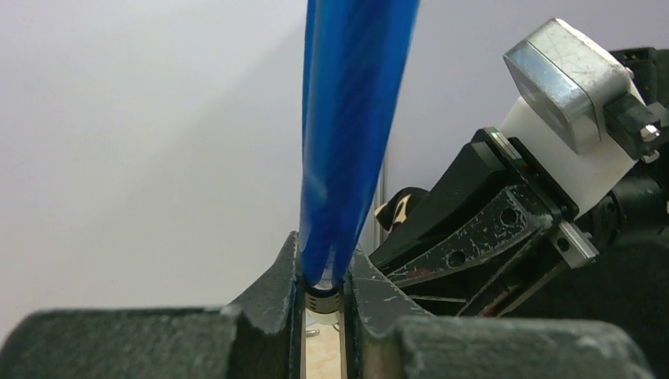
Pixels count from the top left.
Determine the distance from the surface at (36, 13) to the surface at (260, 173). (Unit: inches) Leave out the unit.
17.1
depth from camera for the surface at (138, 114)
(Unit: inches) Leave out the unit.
24.3
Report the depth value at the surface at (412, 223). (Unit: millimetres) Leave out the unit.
207
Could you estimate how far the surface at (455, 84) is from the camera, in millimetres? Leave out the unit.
890
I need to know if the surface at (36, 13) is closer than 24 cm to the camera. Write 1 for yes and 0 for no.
0
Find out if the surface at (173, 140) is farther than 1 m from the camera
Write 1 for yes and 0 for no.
0
